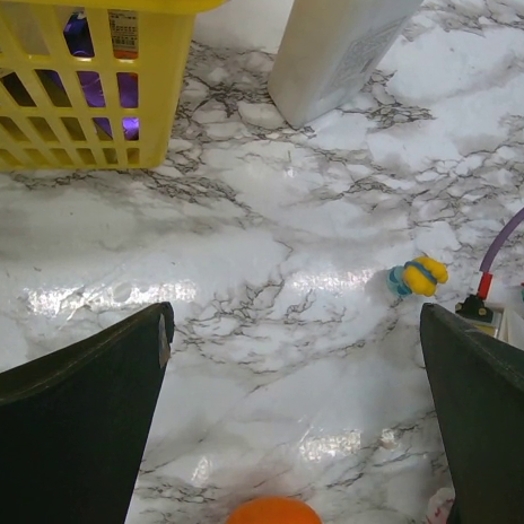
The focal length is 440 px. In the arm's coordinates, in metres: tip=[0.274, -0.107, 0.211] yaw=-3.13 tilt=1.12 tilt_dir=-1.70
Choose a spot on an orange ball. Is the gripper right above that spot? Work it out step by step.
Orange ball: pixel (263, 506)
Going straight down, the gripper lands at: (232, 338)
Error right in the image ≈ 0.019 m
Error up in the image ≈ -0.106 m
Image right, in the arm's axes = (cos(yaw), sin(yaw)) = (cos(-3.13), sin(-3.13)) = (-1.000, -0.012)
Image up, in the arm's axes = (-sin(yaw), cos(yaw)) = (0.012, -1.000)
Move = error right × image right + error up × image up = 0.019 × (-1.000, -0.012) + (-0.106) × (0.012, -1.000) = (-0.020, 0.106) m
New position = tip + move = (0.274, -0.107) + (-0.020, 0.106) = (0.254, -0.001) m
Length of the move = √((-0.020)² + 0.106²) = 0.108 m
Lined up (within 0.02 m)? 0.108 ≥ 0.02, so no
